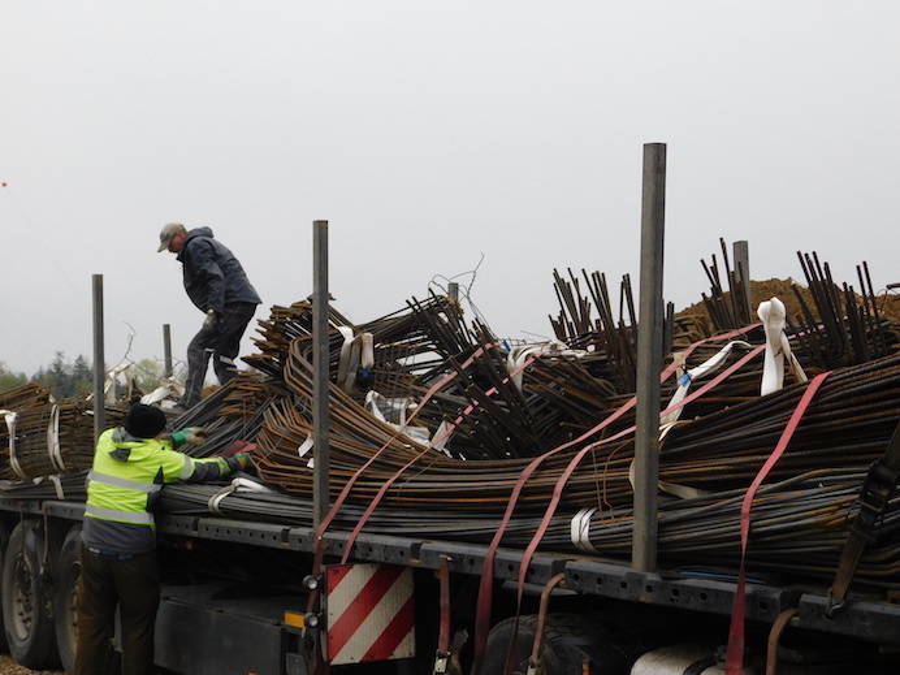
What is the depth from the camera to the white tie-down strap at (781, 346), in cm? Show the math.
Edge pixels: (758, 305), (783, 386)
Actual size across the view ≈ 29.7 cm
Size in the image = √((783 - 758)² + (386 - 305)²) = 85 px
Focal length ≈ 1300 px
Depth = focal length · actual size / size in the image = 1300 · 29.7 / 85 = 454.2 cm
